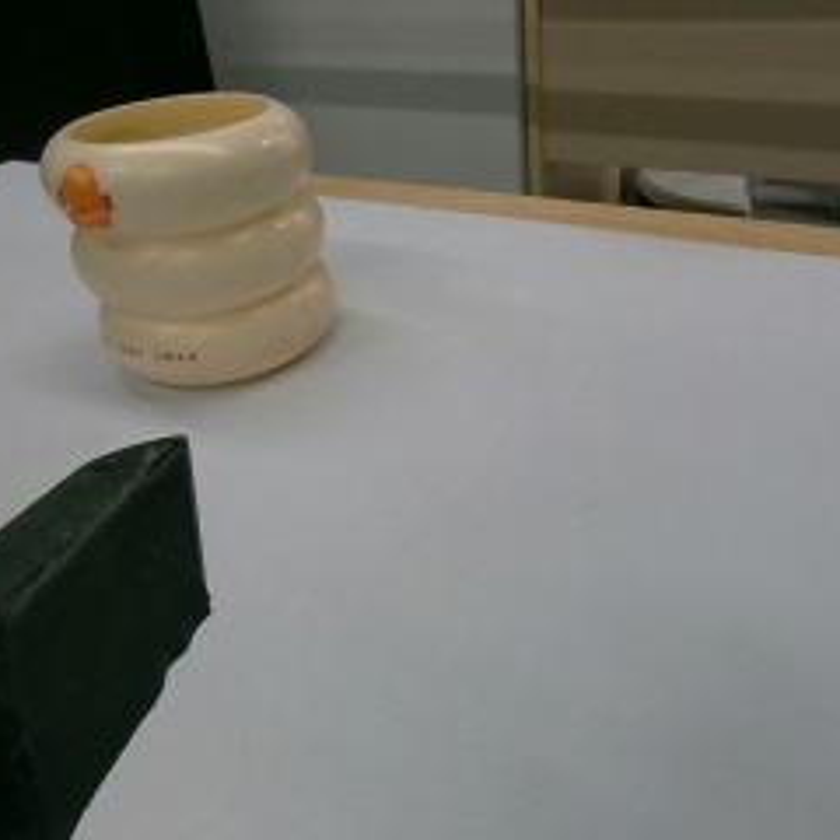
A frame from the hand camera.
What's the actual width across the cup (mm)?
That'd be about 97 millimeters.
